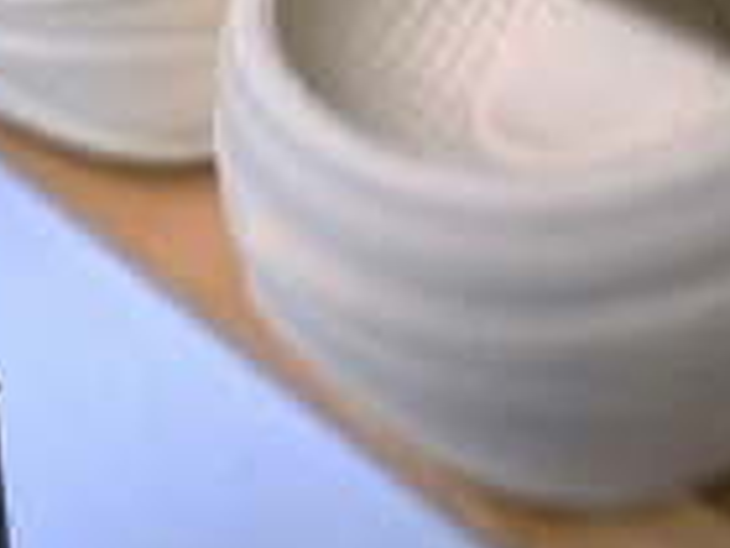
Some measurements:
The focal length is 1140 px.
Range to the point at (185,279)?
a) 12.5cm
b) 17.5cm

b) 17.5cm

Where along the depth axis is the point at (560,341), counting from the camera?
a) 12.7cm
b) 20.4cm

a) 12.7cm

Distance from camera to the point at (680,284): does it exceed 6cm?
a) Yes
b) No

a) Yes

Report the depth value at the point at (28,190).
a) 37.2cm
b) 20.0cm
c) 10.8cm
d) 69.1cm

b) 20.0cm

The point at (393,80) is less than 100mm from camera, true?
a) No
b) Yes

a) No

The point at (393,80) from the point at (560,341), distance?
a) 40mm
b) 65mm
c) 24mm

b) 65mm

